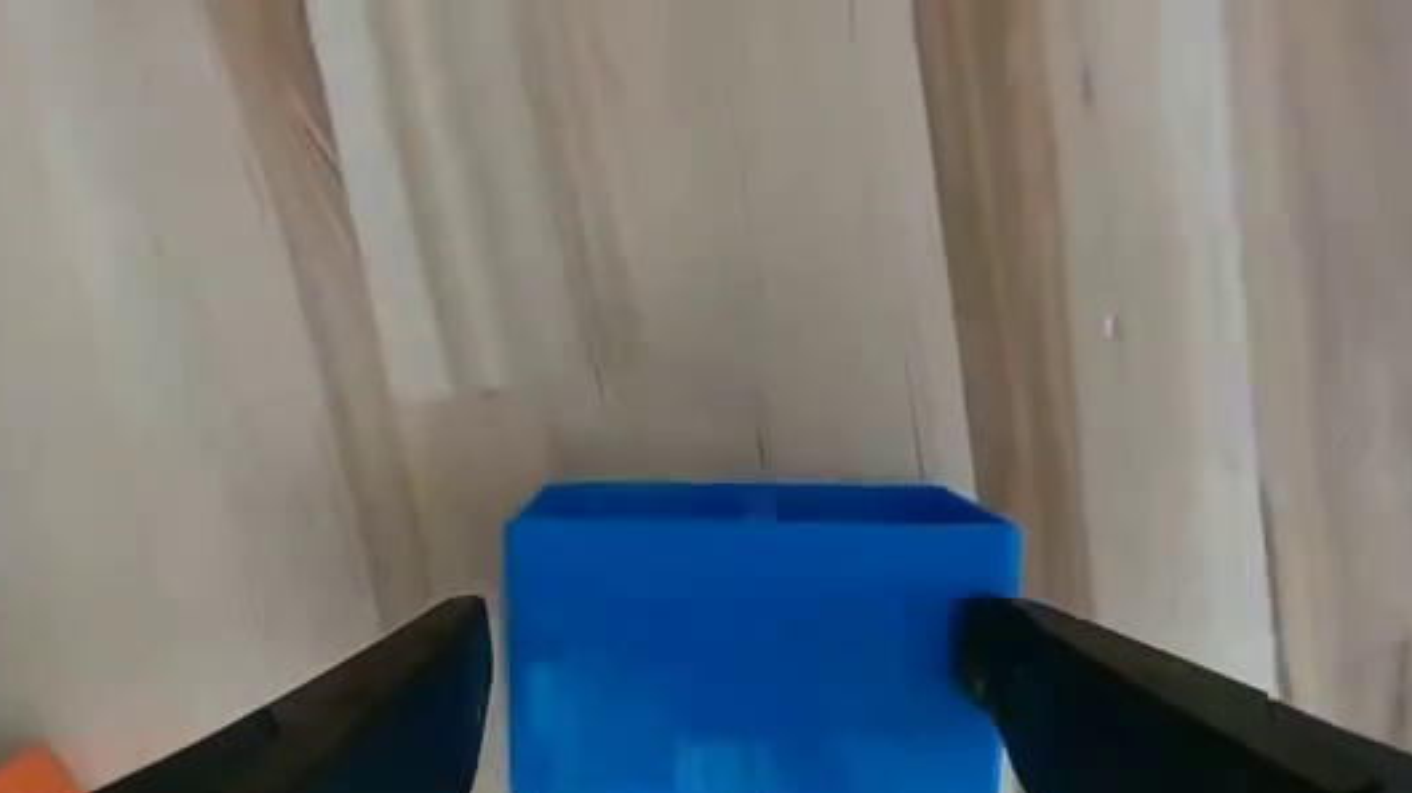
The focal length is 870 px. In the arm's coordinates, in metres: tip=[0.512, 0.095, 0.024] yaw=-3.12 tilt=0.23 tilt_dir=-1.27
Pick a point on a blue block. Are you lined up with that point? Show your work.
Blue block: pixel (759, 679)
Spot straight below the gripper: (749, 632)
Offset right in the picture ~ 0.001 m
Offset up in the picture ~ -0.005 m
Picture right, in the arm's axes = (cos(yaw), sin(yaw)) = (cos(-3.12), sin(-3.12)) = (-1.000, -0.022)
Picture up, in the arm's axes = (-sin(yaw), cos(yaw)) = (0.022, -1.000)
Move = offset right * picture right + offset up * picture up = 0.001 * (-1.000, -0.022) + (-0.005) * (0.022, -1.000) = (-0.001, 0.005) m
New position = tip + move = (0.512, 0.095) + (-0.001, 0.005) = (0.511, 0.100) m
Distance to move = sqrt((-0.001)**2 + 0.005**2) = 0.005 m
Lined up (within 0.02 m)? 0.005 < 0.02, so yes
